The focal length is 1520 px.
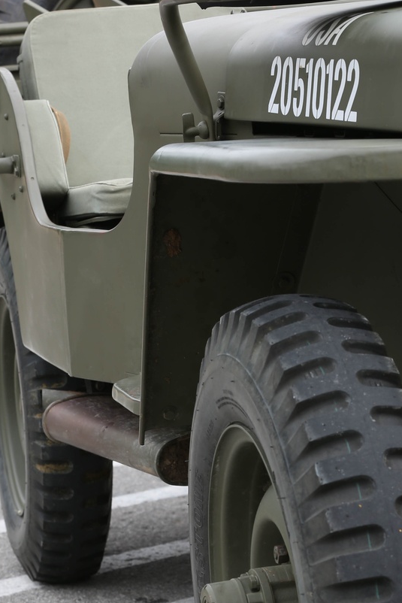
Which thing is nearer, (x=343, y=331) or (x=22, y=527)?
(x=343, y=331)

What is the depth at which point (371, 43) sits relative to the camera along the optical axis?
239 cm

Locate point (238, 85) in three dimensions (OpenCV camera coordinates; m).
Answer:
(0.07, -0.40, 2.89)

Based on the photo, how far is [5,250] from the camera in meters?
4.51

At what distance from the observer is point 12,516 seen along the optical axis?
4.73 metres

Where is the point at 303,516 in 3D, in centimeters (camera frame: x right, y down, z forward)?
(16, 33, 230)

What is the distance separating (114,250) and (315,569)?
4.28ft

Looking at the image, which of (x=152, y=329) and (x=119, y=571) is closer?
(x=152, y=329)

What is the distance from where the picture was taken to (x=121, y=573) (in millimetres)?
4657

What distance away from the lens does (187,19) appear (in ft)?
12.8

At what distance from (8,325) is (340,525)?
102 inches

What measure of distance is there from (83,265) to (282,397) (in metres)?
1.25

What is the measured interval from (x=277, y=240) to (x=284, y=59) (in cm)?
45

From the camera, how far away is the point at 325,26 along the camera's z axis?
259cm

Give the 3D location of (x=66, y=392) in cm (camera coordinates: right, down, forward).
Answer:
(-36, 25, 412)

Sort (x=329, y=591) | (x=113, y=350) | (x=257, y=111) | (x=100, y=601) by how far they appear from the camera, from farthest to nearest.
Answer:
(x=100, y=601) → (x=113, y=350) → (x=257, y=111) → (x=329, y=591)

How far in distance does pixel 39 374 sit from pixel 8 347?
0.54 meters

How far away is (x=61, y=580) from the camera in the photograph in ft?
14.8

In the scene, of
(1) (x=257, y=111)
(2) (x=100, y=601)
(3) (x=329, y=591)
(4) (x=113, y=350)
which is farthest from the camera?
(2) (x=100, y=601)

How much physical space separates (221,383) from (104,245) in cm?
91

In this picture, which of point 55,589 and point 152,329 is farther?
point 55,589

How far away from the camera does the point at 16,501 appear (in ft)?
15.7

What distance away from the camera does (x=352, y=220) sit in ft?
9.43
